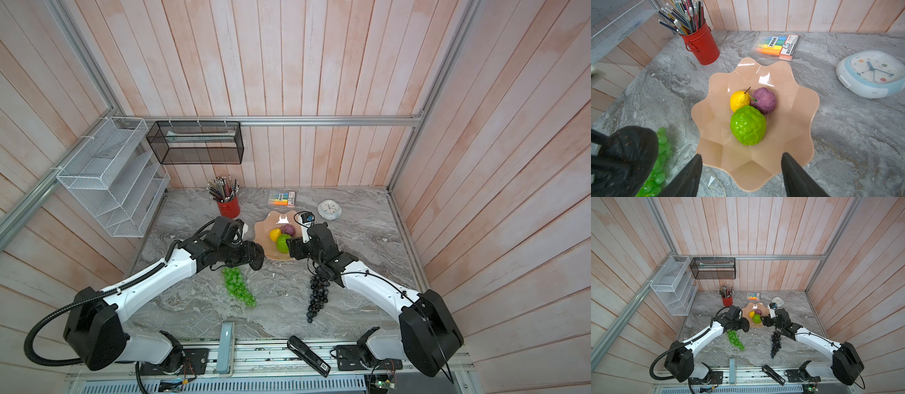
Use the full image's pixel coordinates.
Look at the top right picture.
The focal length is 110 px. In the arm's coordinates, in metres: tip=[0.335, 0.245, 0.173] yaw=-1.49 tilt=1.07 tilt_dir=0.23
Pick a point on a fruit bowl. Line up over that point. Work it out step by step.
Fruit bowl: pixel (803, 105)
Spot straight below the gripper: (757, 166)
Gap right in the image ≈ 0.098 m
Gap up in the image ≈ 0.090 m
Image right, in the arm's axes = (cos(yaw), sin(yaw)) = (cos(-1.49), sin(-1.49)) = (0.081, -0.997)
Image up, in the arm's axes = (-sin(yaw), cos(yaw)) = (0.997, 0.081)
Move = gap right * image right + gap up * image up = 0.098 * (0.081, -0.997) + 0.090 * (0.997, 0.081) = (0.098, -0.090) m
New position = tip + move = (0.335, 0.245) + (0.098, -0.090) = (0.433, 0.155) m
Length of the move = sqrt(0.098^2 + (-0.090)^2) = 0.133 m
Lined up before moving (within 0.02 m)? 0.133 >= 0.02, so no
